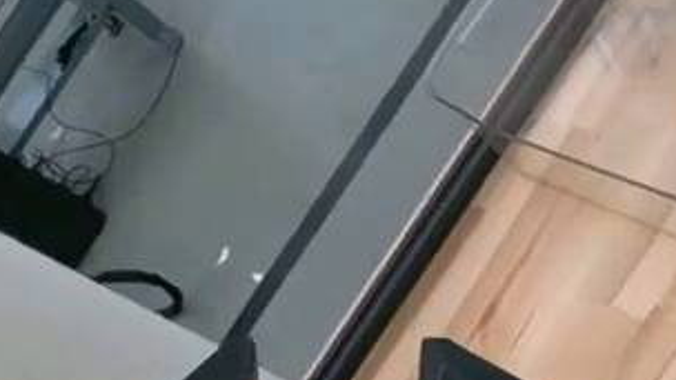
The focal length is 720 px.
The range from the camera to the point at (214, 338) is 75.4 in.
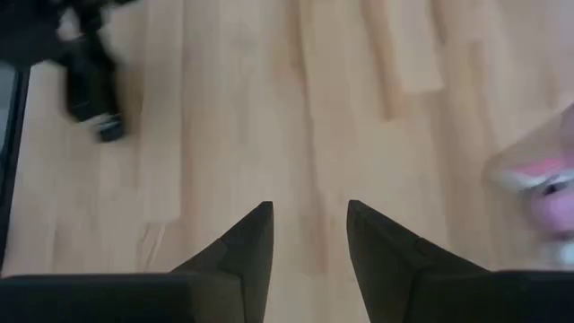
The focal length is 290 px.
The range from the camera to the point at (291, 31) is 12.7 in.
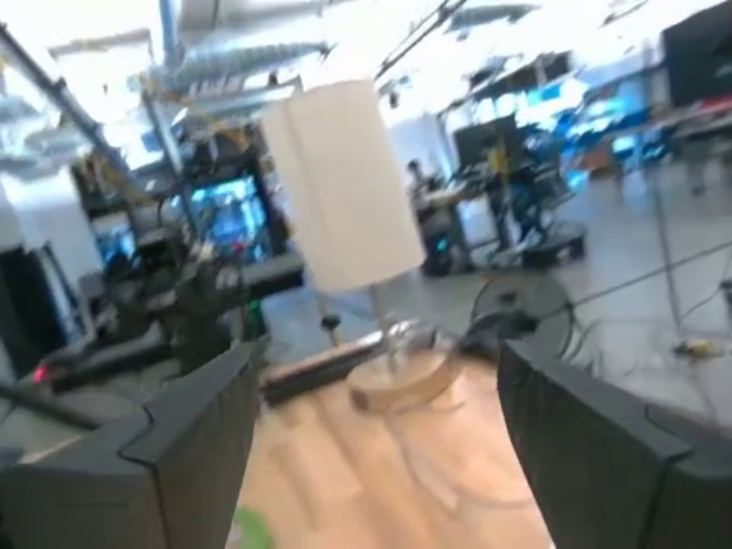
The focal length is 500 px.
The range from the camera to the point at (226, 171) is 174.9 in.
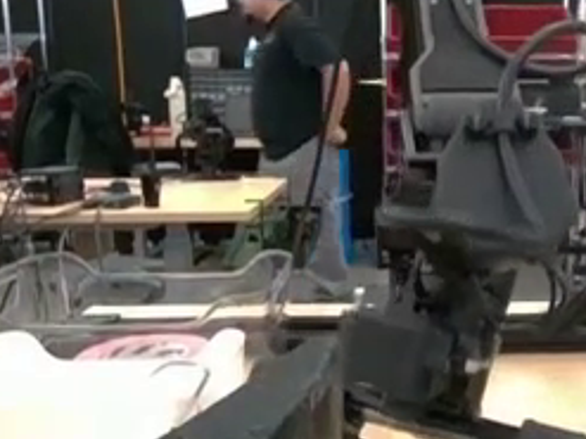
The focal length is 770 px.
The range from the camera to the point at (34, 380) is 24.9 in.
